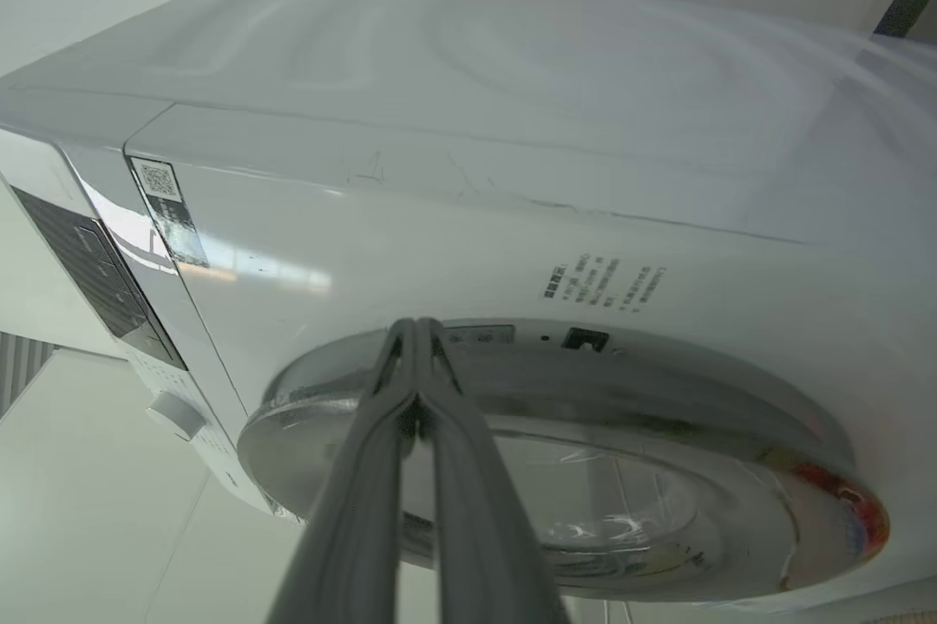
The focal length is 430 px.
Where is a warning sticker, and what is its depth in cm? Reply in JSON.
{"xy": [606, 282], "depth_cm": 19.1}
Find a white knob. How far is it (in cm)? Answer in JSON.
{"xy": [169, 410], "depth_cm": 40.4}
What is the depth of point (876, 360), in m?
0.196
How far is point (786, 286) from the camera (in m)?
0.175
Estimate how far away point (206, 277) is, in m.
0.240
